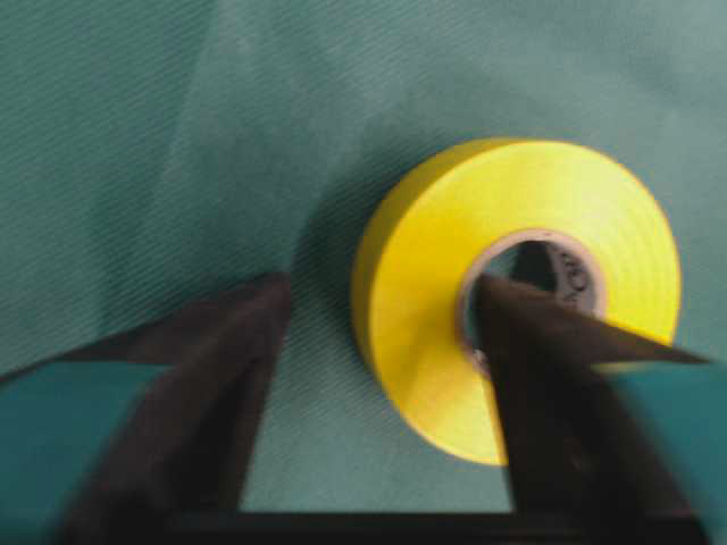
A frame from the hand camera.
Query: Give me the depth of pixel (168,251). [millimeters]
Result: about 153 millimeters
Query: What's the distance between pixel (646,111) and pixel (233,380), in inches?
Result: about 4.6 inches
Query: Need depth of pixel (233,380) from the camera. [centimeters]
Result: about 13.8 centimeters
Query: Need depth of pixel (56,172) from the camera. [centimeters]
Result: about 14.3 centimeters
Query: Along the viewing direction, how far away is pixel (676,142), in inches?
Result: about 7.1 inches
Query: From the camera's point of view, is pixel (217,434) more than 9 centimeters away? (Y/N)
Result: Y
